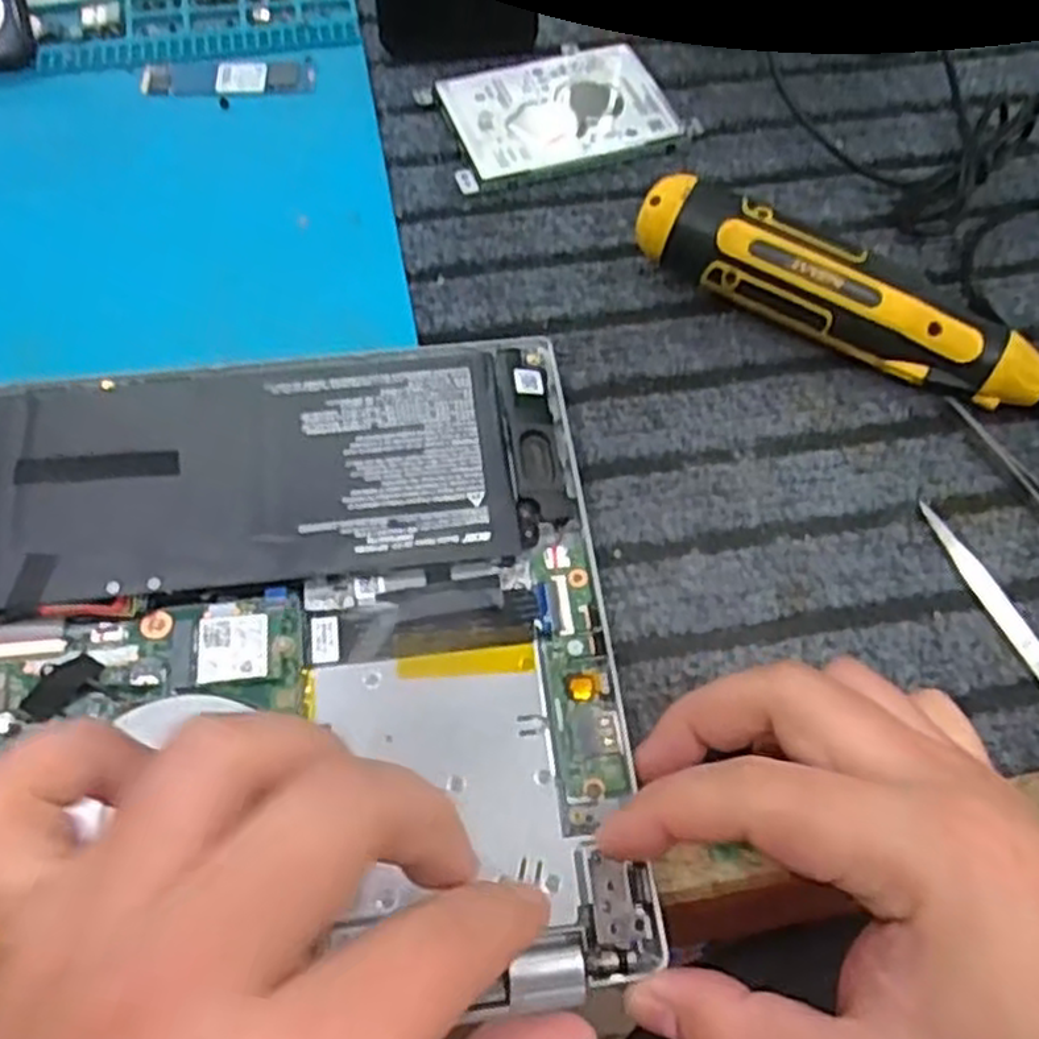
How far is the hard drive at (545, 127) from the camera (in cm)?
42.3
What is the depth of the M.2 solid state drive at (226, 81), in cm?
43.0
